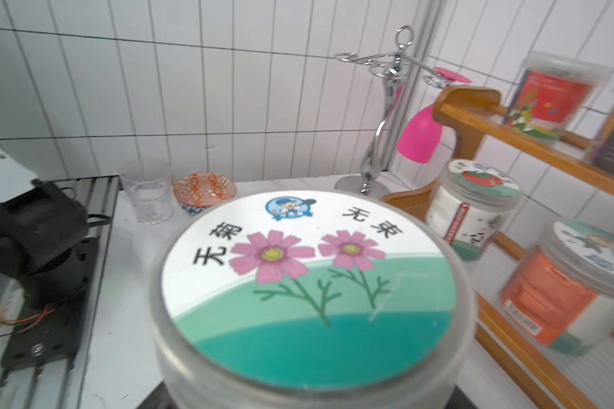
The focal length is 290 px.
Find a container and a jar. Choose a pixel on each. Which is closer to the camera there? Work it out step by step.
Container: pixel (314, 302), depth ≈ 6.3 cm
Jar: pixel (474, 199), depth ≈ 30.0 cm
Depths: 6.3 < 30.0
Closer to the camera: container
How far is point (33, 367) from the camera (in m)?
0.33
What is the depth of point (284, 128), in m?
0.74
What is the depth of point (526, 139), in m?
0.27
